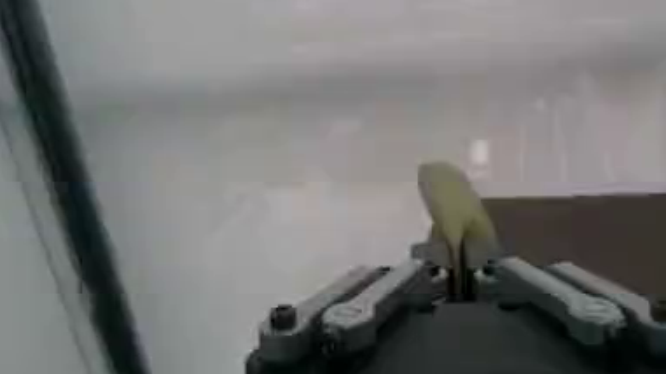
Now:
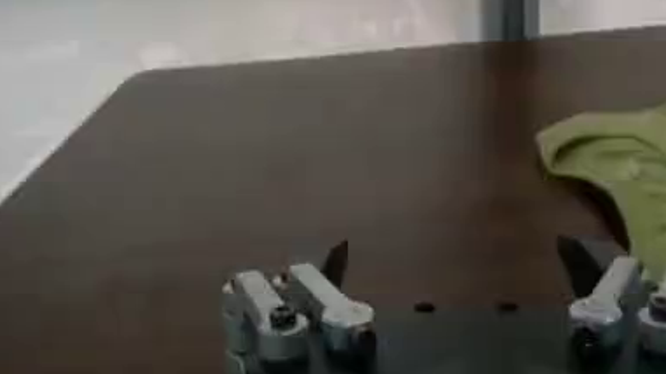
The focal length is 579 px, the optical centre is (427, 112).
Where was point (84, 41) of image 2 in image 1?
[378, 163]
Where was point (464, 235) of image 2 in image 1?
out of view
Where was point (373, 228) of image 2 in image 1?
out of view
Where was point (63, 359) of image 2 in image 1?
out of view
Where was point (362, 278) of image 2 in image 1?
out of view
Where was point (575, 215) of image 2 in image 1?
out of view
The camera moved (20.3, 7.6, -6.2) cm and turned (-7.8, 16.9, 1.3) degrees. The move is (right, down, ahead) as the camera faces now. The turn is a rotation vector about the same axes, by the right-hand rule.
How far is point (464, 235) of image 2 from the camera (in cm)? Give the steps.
In image 1: out of view, so can't triangulate
Depth by eye: about 41.1 cm
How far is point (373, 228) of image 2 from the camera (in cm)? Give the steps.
In image 1: out of view, so can't triangulate
Depth by eye: about 42.5 cm
